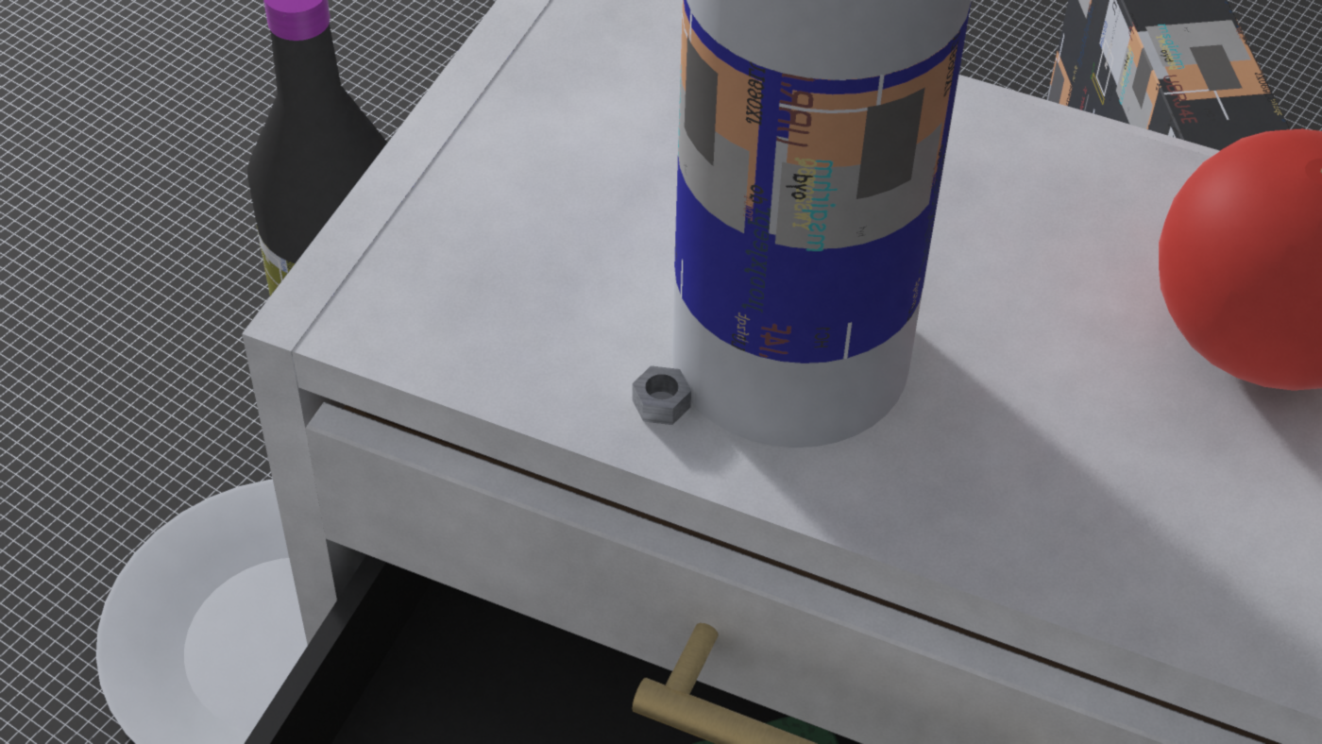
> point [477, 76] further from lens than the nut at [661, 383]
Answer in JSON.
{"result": true}
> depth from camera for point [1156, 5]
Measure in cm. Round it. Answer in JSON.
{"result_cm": 97}
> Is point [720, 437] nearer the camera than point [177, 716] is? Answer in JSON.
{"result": true}
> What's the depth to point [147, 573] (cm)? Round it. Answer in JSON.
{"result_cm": 110}
